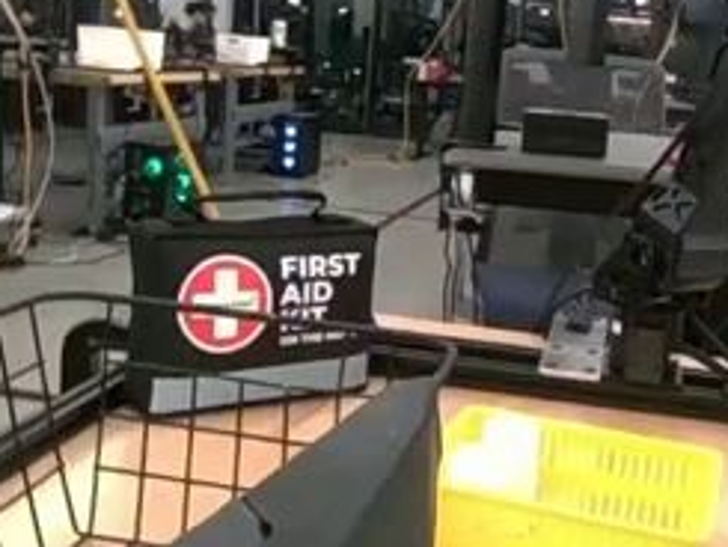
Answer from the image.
<question>What depth would a depth sensor at the camera report for the spot at (673,494)? Round it.</question>
<answer>22 inches</answer>
<question>If I'm looking through this camera, how far away is the spot at (271,263)? Round it.</question>
<answer>27 inches</answer>
<question>How far away does the spot at (616,379) sit from the point where this was shot? Round it.</question>
<answer>30 inches</answer>
<question>Could you tell me how far apart the spot at (271,263) and the spot at (673,494) really are? Round it.</question>
<answer>12 inches</answer>
<question>Tell me how far into the scene the spot at (334,542) sits, measured from the camera. Round it.</question>
<answer>3 inches</answer>
<question>What is the distance between the camera and the spot at (129,162)? Round it.</question>
<answer>143 inches</answer>
